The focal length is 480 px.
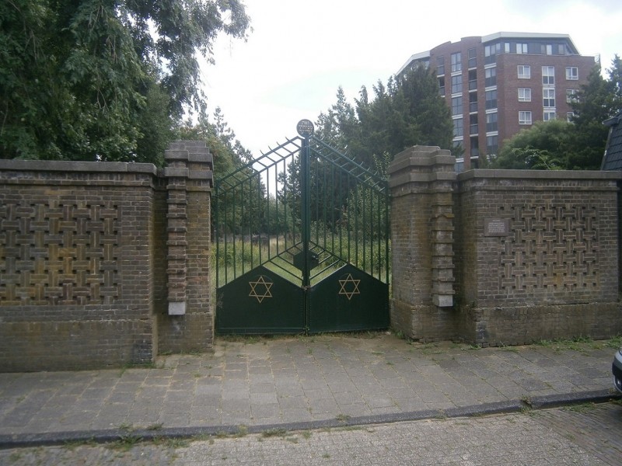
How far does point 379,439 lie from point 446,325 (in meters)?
3.57

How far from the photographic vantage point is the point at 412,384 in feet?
19.5

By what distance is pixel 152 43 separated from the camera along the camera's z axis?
14.1 metres

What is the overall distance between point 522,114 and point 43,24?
50.1 meters

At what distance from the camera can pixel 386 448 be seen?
4.40m

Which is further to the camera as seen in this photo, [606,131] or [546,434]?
[606,131]

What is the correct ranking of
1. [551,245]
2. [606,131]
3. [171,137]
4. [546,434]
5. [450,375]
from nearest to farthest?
[546,434], [450,375], [551,245], [171,137], [606,131]

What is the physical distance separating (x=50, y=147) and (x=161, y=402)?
713cm

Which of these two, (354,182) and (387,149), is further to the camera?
(387,149)

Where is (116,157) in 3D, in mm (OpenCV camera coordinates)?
(-5265, -2049, 13016)

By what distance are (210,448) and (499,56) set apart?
5453 centimetres

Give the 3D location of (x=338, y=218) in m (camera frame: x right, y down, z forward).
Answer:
(0.48, -0.25, 8.39)

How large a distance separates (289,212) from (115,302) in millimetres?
3230

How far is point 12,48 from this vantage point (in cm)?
863

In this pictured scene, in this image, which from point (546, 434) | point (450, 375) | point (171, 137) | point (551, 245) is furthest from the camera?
point (171, 137)

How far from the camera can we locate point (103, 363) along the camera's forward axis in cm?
644

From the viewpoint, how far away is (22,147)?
8.79 metres

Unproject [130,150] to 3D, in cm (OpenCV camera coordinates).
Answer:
(-500, -229, 1330)

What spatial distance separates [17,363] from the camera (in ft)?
20.5

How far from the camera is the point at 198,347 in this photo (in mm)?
7129

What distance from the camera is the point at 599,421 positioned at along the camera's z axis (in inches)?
197

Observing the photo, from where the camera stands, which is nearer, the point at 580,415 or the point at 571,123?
the point at 580,415

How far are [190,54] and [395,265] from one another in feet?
33.1
